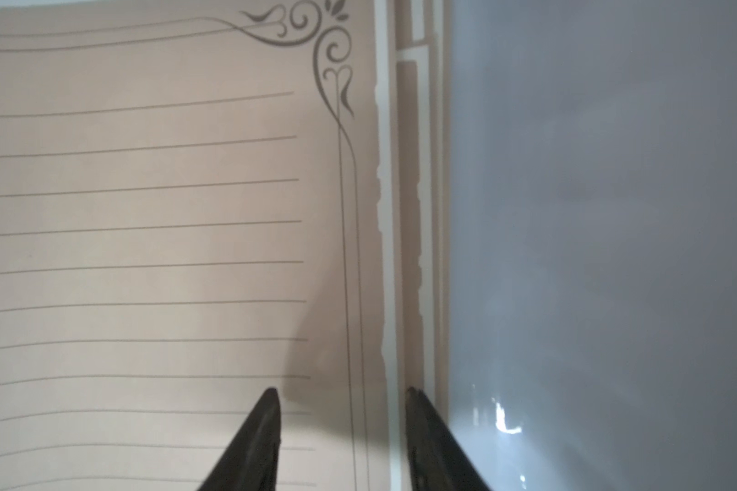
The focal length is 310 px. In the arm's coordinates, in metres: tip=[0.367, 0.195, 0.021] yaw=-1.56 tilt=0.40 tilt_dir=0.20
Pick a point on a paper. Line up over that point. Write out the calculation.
Paper: pixel (154, 247)
Going straight down, the gripper lands at: (344, 391)
Error right in the image ≈ -0.062 m
Error up in the image ≈ 0.043 m
Image right, in the arm's axes = (cos(yaw), sin(yaw)) = (cos(-1.56), sin(-1.56)) = (0.011, -1.000)
Image up, in the arm's axes = (-sin(yaw), cos(yaw)) = (1.000, 0.011)
Move = error right * image right + error up * image up = -0.062 * (0.011, -1.000) + 0.043 * (1.000, 0.011) = (0.042, 0.062) m
New position = tip + move = (0.367, 0.195) + (0.042, 0.062) = (0.409, 0.257) m
Distance to move = sqrt(0.042^2 + 0.062^2) = 0.075 m
Lined up before the move (within 0.02 m)? 0.075 >= 0.02, so no
